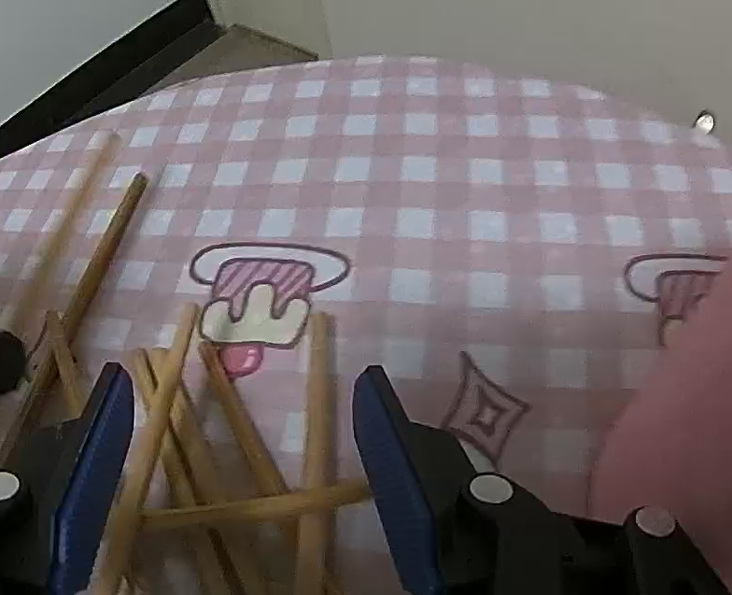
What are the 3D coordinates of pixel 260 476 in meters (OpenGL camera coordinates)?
(-0.026, -0.048, -0.147)

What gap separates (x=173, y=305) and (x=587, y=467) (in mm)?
136

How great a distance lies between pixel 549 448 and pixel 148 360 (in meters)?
0.12

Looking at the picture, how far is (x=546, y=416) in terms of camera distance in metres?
0.15

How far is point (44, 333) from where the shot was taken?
18.0 cm

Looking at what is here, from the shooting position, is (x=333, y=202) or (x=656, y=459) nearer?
(x=656, y=459)

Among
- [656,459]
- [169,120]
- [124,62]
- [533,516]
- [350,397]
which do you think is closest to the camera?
[533,516]

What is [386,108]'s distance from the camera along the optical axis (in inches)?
8.63

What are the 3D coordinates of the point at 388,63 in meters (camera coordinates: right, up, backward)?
(0.013, 0.100, -0.237)

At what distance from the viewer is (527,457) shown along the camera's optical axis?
14.5cm

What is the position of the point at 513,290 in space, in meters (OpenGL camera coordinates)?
(0.045, 0.001, -0.171)

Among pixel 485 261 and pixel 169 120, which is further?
pixel 169 120

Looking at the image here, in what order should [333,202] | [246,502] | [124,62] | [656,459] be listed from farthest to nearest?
[124,62] > [333,202] > [246,502] > [656,459]

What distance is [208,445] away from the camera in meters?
0.15

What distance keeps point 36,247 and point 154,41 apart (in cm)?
148.3

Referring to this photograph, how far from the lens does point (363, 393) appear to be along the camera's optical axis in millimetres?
116

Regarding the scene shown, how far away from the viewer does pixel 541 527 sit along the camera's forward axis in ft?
0.25

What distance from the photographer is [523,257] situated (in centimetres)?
17.7

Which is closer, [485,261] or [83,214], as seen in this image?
[485,261]

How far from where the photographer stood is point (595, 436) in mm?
146

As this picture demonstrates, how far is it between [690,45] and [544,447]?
253mm

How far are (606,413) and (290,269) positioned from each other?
0.350 ft
